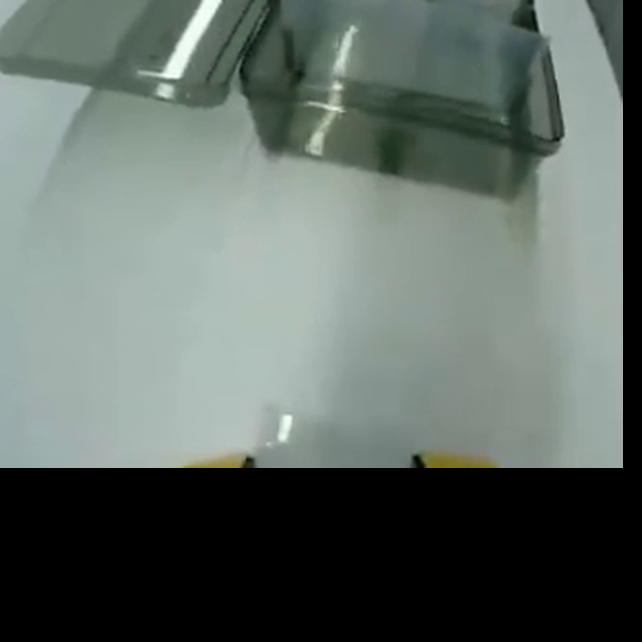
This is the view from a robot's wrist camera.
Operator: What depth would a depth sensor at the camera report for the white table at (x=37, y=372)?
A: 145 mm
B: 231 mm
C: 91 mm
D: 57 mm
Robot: A
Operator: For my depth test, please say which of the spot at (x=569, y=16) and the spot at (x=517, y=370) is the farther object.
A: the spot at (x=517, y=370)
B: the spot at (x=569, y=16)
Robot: B
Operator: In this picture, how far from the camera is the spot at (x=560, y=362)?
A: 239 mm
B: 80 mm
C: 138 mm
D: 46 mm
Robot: C
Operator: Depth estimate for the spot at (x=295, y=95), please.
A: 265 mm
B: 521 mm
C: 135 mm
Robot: C
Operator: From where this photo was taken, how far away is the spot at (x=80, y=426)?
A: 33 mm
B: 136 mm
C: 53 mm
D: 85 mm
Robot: B
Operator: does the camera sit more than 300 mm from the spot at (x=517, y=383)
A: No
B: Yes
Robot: A
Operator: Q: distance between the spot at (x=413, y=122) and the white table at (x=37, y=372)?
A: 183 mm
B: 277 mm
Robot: A
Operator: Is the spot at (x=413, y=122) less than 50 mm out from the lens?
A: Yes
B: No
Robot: B
